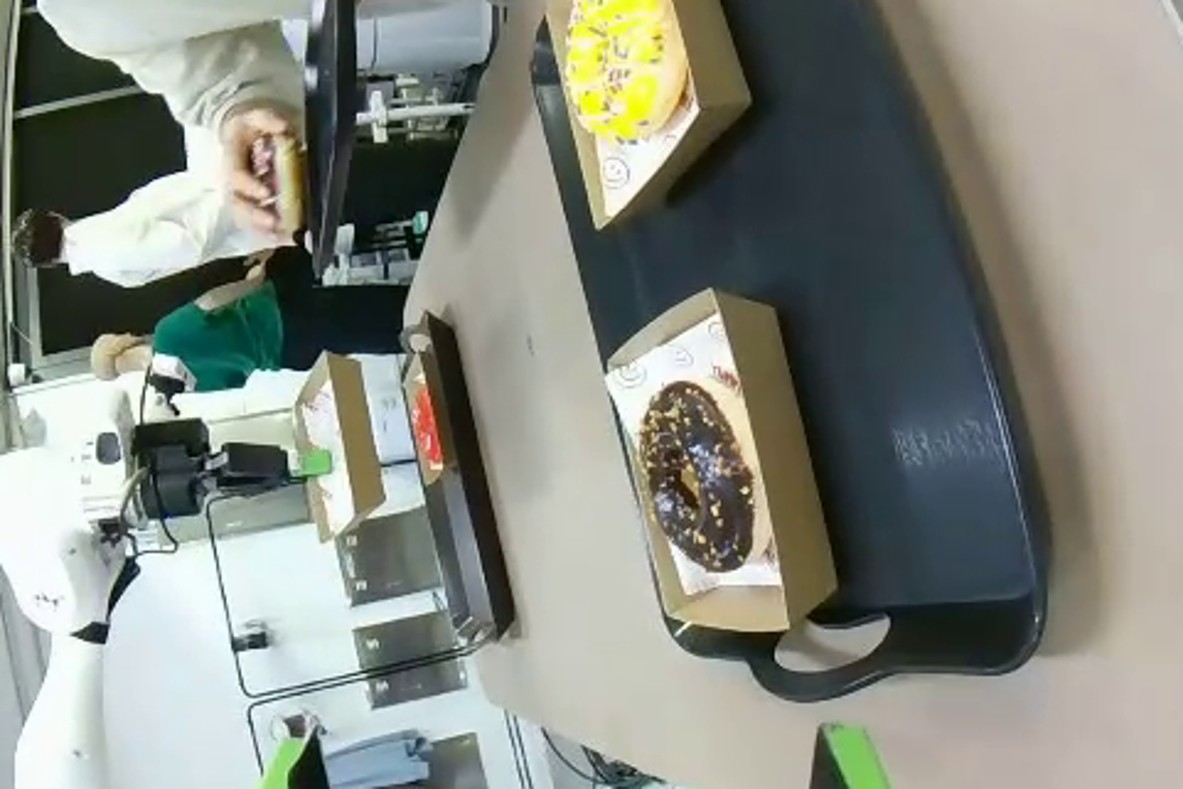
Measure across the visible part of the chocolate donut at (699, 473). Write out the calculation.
True span: about 9.3 cm
Edges: (670, 384), (728, 572)
Apparent span = sqrt((728 - 670)^2 + (572 - 384)^2) = 197 px
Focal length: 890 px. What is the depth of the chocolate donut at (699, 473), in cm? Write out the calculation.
Distance = focal length * true span / apparent span = 890 * 9.3 / 197 = 42.0 cm
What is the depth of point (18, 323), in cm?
394.1
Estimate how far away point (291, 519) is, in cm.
427.9
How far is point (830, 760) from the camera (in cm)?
11.8
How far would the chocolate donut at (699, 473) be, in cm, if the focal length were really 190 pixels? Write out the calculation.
Distance = focal length * true span / apparent span = 190 * 9.3 / 197 = 9.0 cm
